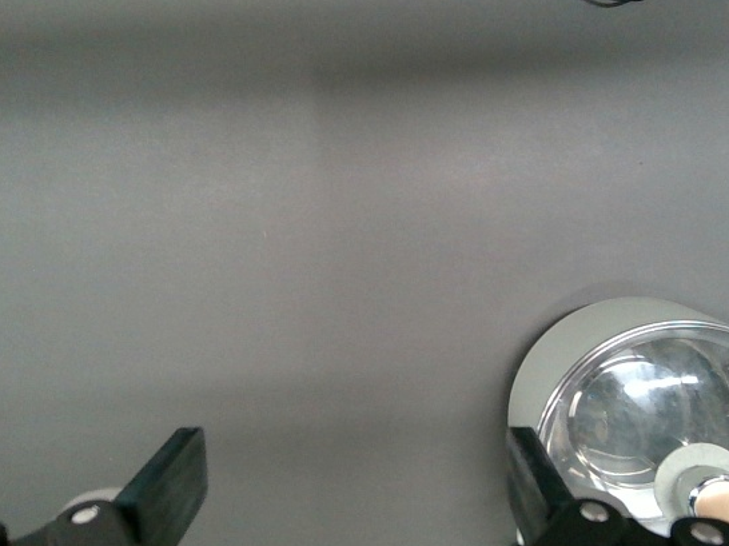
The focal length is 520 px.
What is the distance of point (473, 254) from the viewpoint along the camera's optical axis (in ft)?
1.810

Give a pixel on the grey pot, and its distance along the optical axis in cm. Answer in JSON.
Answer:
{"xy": [665, 429], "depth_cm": 51.2}

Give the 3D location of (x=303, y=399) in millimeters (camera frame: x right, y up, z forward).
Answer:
(-68, -142, 584)

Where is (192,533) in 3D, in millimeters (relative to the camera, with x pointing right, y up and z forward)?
(-200, -304, 610)

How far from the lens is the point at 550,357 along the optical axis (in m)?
0.477

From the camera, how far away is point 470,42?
0.535 metres

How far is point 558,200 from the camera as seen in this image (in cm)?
53.8

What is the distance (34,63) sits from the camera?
0.586 m

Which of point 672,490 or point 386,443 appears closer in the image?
point 672,490

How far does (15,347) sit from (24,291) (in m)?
0.068

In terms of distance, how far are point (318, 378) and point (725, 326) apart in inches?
15.44

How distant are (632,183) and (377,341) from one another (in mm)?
318

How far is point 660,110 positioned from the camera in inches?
20.46

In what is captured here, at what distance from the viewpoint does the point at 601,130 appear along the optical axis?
1.731 ft

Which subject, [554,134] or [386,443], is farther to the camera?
[386,443]

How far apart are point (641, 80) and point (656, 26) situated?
57 millimetres

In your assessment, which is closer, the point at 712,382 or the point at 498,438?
the point at 712,382

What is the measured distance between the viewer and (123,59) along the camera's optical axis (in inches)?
22.64
